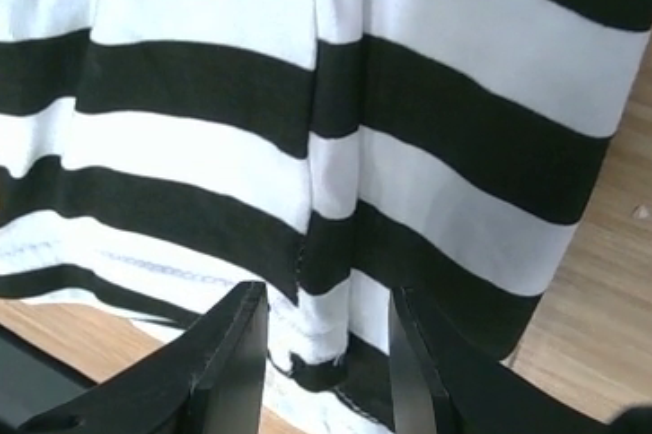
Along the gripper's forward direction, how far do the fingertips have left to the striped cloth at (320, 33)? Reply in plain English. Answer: Counting only the direction the gripper points, the striped cloth at (320, 33) is ahead of the jaw tips by 3.1 centimetres.
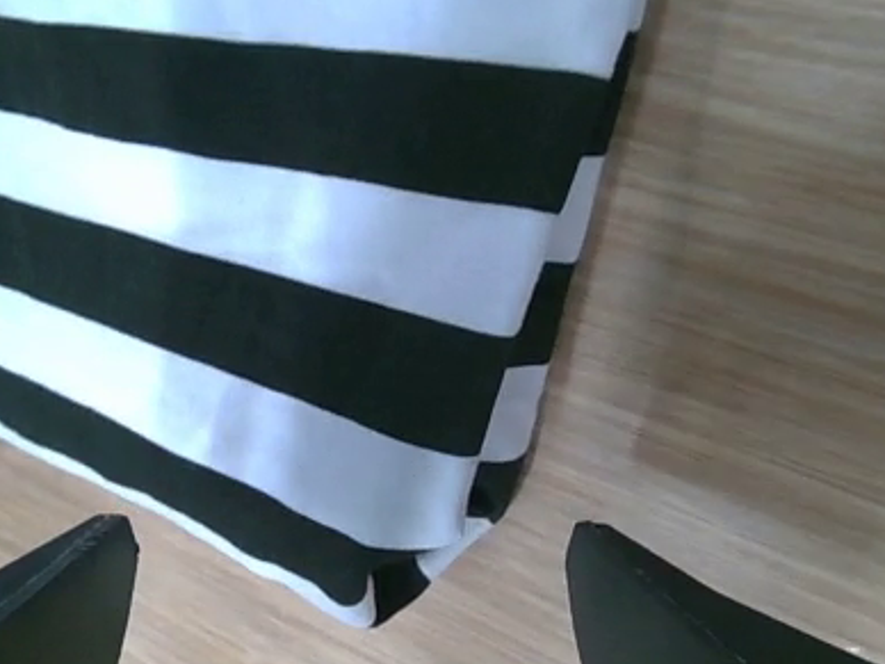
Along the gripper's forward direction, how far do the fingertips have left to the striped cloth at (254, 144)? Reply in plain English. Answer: Counting only the direction the gripper points, the striped cloth at (254, 144) is ahead of the jaw tips by 5.2 centimetres.
